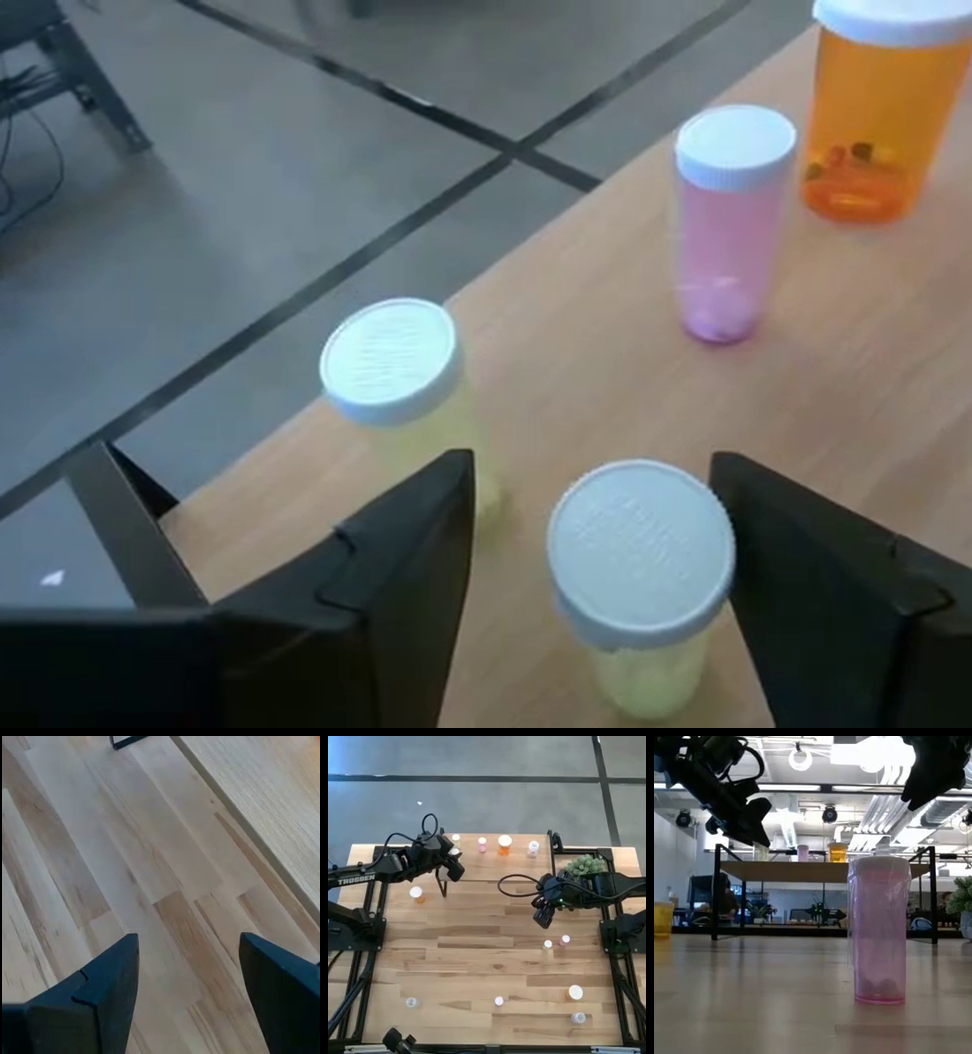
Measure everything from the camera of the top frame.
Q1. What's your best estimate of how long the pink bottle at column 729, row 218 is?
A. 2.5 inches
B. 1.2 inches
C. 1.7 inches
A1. A

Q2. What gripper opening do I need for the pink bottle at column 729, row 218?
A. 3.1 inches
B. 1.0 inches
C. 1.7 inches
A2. B

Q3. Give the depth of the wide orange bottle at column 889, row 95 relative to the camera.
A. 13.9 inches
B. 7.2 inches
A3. B

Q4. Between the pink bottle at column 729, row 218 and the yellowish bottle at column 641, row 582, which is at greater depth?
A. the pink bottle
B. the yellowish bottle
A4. A

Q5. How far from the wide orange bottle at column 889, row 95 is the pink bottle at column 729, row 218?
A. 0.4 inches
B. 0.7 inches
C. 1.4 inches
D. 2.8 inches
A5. D

